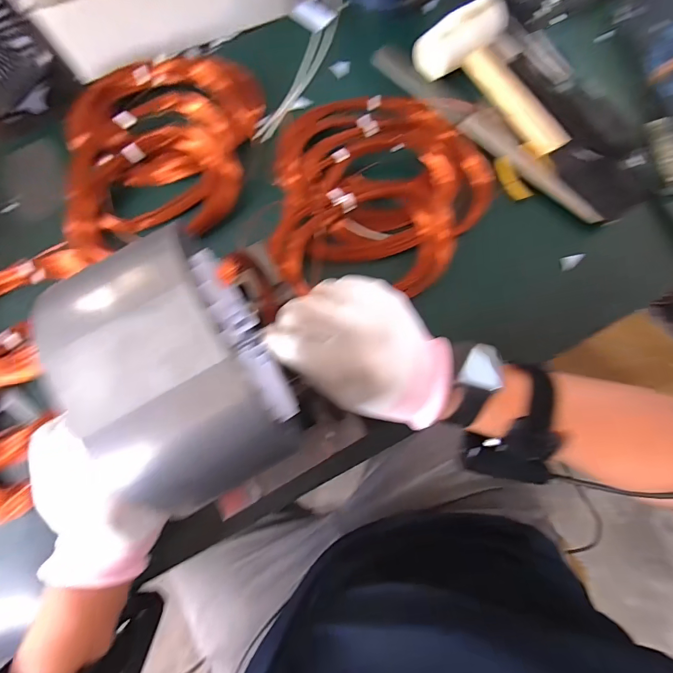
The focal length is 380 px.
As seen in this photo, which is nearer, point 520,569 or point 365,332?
point 365,332

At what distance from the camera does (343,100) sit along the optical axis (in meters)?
0.410

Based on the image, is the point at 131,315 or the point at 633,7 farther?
the point at 633,7

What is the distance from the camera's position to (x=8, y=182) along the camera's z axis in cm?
40.7

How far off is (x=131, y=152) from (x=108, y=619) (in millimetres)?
400

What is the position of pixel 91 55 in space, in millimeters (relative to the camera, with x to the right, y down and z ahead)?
(-250, -287, 390)

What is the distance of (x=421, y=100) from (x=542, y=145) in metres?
0.129

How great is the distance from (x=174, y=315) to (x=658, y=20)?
1.791 feet

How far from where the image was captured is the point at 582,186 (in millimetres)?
371

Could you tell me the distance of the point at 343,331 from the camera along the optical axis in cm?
24.5

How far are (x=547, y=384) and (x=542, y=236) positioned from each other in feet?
0.661

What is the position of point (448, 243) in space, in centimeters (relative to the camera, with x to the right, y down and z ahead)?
(10.5, -8.7, 35.8)

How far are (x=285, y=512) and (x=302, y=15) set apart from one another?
0.597 m

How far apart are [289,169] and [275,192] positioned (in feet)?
0.091

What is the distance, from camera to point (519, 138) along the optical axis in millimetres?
386

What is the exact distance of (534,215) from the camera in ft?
1.303

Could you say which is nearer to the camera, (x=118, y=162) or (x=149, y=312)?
(x=149, y=312)

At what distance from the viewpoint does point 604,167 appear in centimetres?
37.3

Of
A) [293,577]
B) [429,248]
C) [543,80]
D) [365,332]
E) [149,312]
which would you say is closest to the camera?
[149,312]

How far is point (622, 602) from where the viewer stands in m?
1.054

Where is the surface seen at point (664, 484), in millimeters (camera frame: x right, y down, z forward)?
(241, 108, 280)

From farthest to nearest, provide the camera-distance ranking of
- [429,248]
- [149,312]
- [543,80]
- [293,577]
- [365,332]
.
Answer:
[293,577]
[543,80]
[429,248]
[365,332]
[149,312]

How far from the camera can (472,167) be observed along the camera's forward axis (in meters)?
0.372
